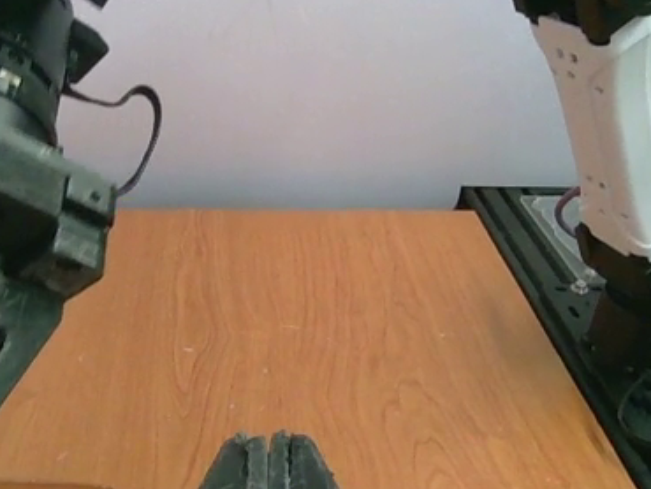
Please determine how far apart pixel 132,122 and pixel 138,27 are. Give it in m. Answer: Around 0.108 m, point to point.
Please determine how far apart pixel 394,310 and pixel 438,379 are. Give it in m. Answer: Around 0.094 m, point to point.
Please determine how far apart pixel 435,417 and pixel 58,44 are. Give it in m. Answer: Around 0.401 m, point to point.
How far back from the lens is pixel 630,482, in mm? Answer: Roughly 500 mm.
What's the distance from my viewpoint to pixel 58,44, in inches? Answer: The depth is 9.6 in.
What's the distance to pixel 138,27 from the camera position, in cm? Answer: 71.9 cm from the camera.
